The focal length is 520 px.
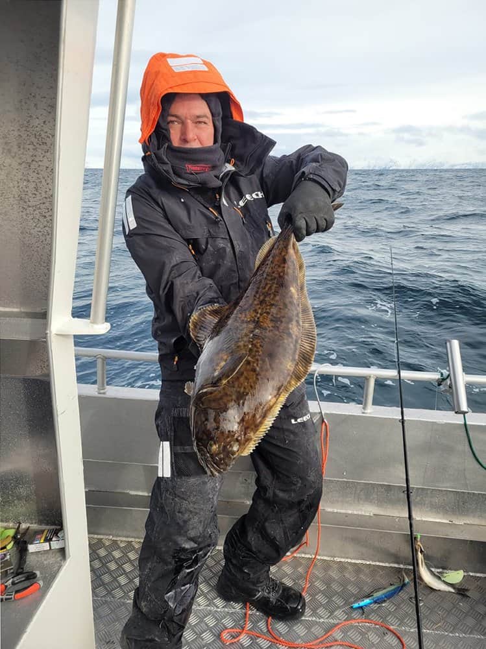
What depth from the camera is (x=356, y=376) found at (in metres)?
3.70

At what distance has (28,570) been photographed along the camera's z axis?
2117mm

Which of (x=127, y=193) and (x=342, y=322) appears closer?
(x=127, y=193)

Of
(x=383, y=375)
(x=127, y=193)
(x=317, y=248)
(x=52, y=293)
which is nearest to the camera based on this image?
(x=52, y=293)

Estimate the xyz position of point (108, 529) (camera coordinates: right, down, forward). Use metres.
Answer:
(-1.03, 1.57, 3.99)

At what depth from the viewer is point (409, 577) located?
3.67 metres

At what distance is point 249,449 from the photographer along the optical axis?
1.92 m

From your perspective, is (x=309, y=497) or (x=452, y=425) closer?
(x=309, y=497)

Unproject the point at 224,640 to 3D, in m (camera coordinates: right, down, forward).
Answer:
(-0.11, 1.97, 3.26)

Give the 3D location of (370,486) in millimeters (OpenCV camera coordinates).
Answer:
(912, 1155, 3717)

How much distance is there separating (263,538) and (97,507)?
146 cm

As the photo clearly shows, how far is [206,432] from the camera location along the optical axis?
190 cm

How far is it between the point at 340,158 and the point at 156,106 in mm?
1108

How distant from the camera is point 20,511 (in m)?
2.26

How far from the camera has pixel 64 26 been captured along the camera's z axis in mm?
1589

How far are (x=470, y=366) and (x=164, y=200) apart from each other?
779 cm

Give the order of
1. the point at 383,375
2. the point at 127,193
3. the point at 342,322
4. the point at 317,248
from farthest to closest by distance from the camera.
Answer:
the point at 317,248
the point at 342,322
the point at 383,375
the point at 127,193

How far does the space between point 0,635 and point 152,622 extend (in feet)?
3.92

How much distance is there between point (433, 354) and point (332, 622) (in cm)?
710

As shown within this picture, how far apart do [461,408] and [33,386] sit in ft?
7.07

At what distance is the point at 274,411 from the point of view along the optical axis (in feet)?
6.35

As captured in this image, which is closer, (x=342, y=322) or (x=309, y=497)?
(x=309, y=497)

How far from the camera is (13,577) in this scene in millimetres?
2061
